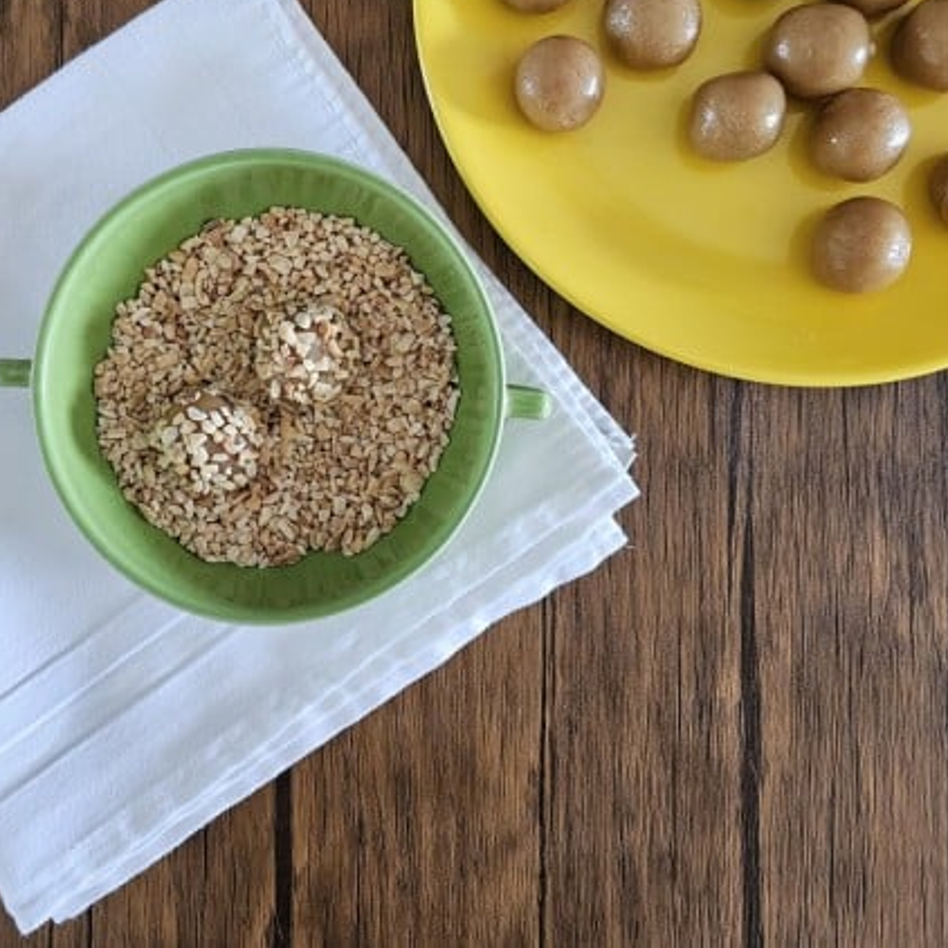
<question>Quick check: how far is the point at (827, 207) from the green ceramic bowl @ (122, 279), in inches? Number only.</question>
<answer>7.7</answer>
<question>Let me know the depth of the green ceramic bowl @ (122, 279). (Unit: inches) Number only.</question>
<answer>22.3</answer>
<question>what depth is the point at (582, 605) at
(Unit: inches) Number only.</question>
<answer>23.8</answer>
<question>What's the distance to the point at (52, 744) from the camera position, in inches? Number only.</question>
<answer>23.2</answer>
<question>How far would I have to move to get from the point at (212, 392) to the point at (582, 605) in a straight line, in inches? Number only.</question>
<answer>4.9</answer>
